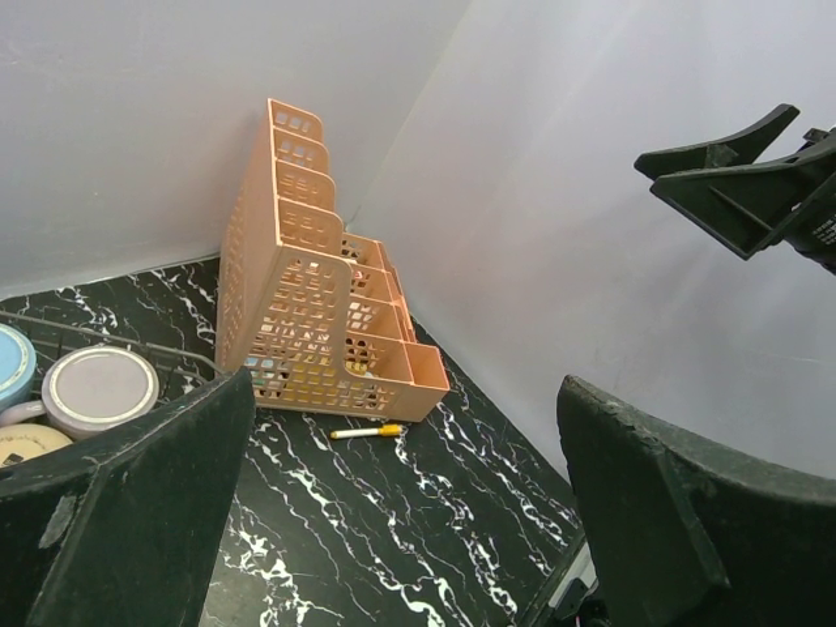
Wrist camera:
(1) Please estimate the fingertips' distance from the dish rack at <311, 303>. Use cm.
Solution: Roughly 43.8 centimetres
